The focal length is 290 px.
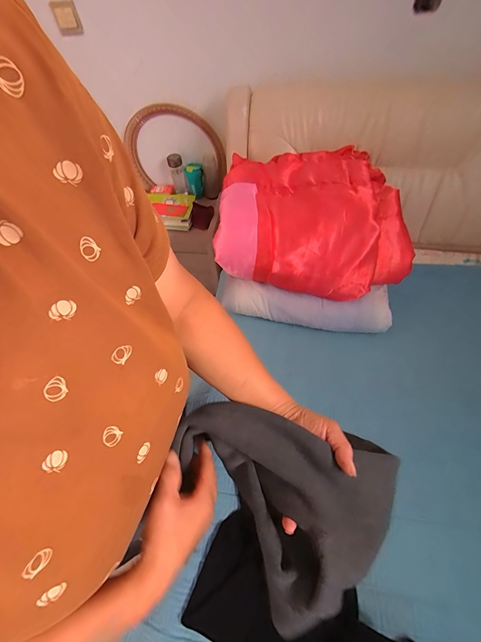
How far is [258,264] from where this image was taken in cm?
87.5

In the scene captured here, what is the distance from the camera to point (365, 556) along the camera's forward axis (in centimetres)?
32.8

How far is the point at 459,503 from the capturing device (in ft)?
2.530

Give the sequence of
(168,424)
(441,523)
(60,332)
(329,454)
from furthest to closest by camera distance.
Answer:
(441,523)
(329,454)
(168,424)
(60,332)

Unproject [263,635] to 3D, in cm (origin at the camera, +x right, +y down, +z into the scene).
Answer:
(4.5, 61.3, 57.2)

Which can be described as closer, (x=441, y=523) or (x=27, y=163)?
(x=27, y=163)

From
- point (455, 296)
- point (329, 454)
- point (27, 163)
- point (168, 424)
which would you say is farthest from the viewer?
point (455, 296)

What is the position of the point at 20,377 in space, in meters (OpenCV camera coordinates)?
(-0.130, 0.034, 0.173)

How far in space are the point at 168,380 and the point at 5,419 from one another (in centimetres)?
12.7

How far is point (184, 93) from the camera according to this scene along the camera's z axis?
116.0 centimetres

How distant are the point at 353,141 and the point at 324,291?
683mm

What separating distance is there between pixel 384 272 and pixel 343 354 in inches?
24.69

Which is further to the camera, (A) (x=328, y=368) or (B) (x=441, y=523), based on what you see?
(A) (x=328, y=368)

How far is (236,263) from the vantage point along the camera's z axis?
2.987 ft

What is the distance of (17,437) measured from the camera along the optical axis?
0.572ft

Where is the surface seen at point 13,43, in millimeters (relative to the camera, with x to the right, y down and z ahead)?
(-115, -140, 148)

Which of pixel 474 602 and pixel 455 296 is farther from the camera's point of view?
pixel 455 296

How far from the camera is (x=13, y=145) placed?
15.7cm

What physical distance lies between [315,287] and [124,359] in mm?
736

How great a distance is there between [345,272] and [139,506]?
2.631 ft

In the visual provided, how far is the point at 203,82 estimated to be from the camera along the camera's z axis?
110.3 centimetres

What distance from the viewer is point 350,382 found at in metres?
1.401

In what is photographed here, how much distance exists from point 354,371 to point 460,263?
611 millimetres
